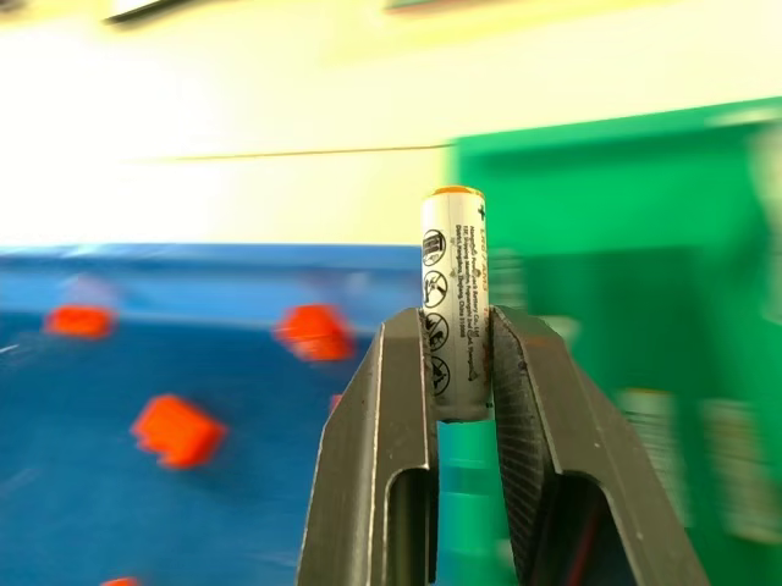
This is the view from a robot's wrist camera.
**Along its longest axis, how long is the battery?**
around 47 mm

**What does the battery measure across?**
around 13 mm

